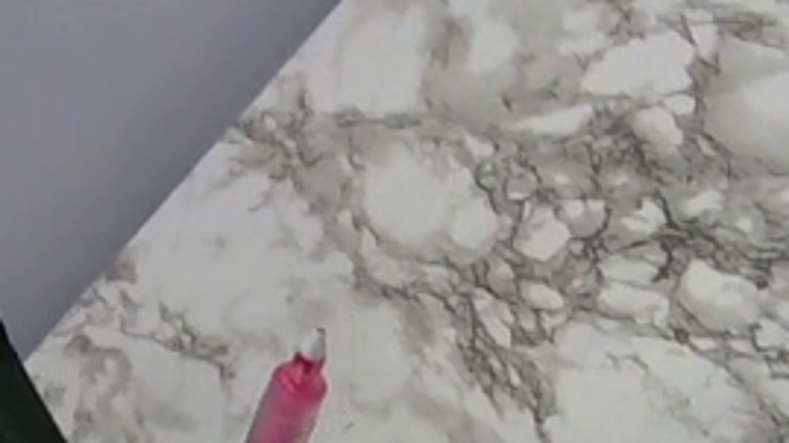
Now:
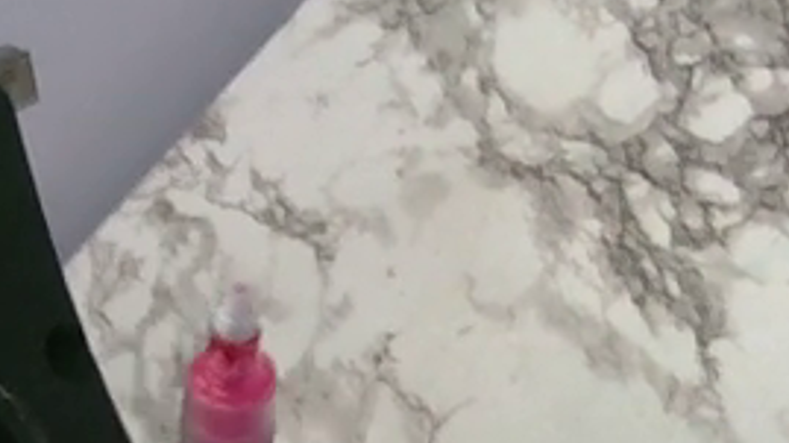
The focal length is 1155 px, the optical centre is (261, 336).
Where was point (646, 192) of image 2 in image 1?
[490, 303]
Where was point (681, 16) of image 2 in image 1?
[512, 161]
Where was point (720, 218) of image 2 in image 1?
[548, 320]
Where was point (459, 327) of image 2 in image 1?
[343, 424]
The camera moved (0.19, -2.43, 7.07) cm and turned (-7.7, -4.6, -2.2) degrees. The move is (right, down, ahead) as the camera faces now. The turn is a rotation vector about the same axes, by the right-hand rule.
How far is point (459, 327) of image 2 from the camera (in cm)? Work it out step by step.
In image 1: (343, 424)
Lens distortion: small
Corrected for the turn = (343, 424) rotated by (7.7, 4.6, 2.2) degrees = (436, 273)
Disparity in y = 273 - 327 = -54 px
Pixels from centre = 273 - 336 = -63 px
Depth = (focal length * move down - pixels from centre * move ahead) / disparity = (1155 * (-2.43) - (-63) * 7.07) / (-54) = (-2806.65 - (-445.41)) / (-54) = -2361.24 / (-54) = 43.7 cm
